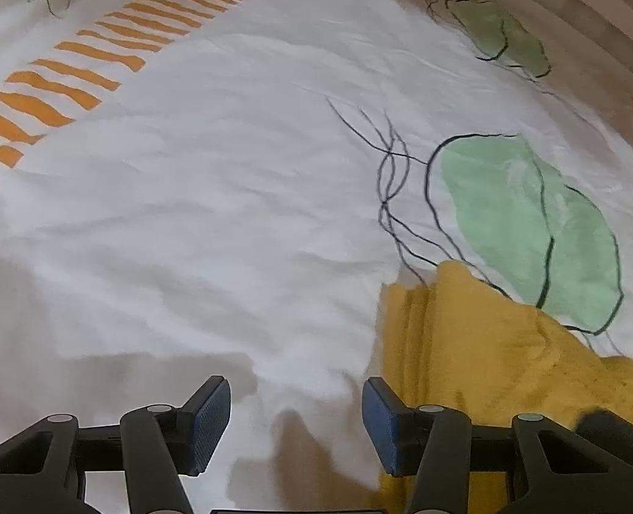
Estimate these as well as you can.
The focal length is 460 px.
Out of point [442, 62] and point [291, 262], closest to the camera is point [291, 262].
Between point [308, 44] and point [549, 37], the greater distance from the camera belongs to point [549, 37].
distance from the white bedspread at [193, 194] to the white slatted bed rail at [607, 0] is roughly 107.1 centimeters
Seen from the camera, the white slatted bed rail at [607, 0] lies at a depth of 76.9 centimeters.
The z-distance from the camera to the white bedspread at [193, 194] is 27.5 centimeters.
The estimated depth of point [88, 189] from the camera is 24.8 centimeters.
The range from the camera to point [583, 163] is 53.1 centimeters.
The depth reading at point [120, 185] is 25.8 centimeters.
